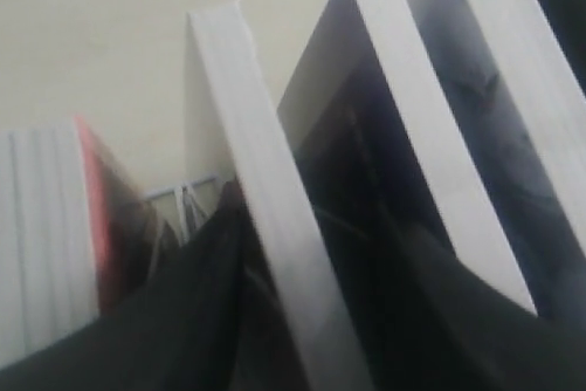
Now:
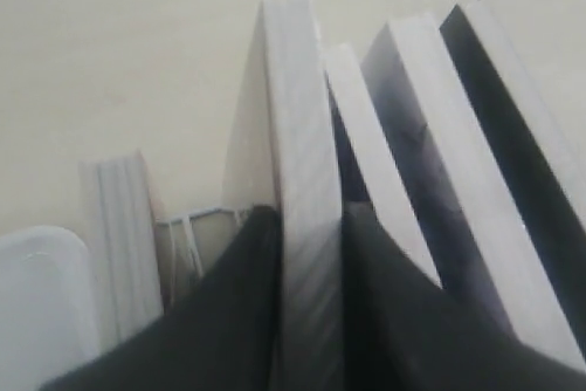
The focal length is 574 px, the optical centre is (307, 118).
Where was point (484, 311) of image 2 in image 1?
[579, 341]
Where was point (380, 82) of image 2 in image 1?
[423, 17]
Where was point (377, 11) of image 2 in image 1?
out of view
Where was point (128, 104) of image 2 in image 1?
[108, 57]
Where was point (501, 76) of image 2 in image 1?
out of view
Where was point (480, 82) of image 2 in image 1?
[565, 15]
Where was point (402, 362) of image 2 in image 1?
on the gripper
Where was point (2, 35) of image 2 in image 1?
out of view
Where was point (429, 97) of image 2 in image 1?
[499, 35]
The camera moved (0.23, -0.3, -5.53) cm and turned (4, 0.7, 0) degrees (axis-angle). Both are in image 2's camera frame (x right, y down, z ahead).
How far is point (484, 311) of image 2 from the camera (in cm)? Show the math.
In image 1: (579, 341)
Lens distortion: small
With the camera's turn undone = (579, 341) rotated by (-4, -0.7, 0) degrees = (579, 387)
Shift in x = 579 - 484 = 95 px
Pixels from centre = 579 - 307 = 272 px
Depth = (focal length × move right - pixels from centre × move ahead) / shift = (574 × 0.23 - 272 × (-5.53)) / 95 = (132.02 - (-1504.16)) / 95 = 1636.18 / 95 = 17.2 cm
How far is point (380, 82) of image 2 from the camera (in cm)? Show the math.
In image 1: (423, 17)
Lens distortion: small
With the camera's turn undone = (423, 17) rotated by (-4, -0.7, 0) degrees = (415, 58)
Shift in x = 415 - 380 = 35 px
Pixels from centre = 415 - 307 = 108 px
Depth = (focal length × move right - pixels from centre × move ahead) / shift = (574 × 0.23 - 108 × (-5.53)) / 35 = (132.02 - (-597.24)) / 35 = 729.26 / 35 = 20.8 cm
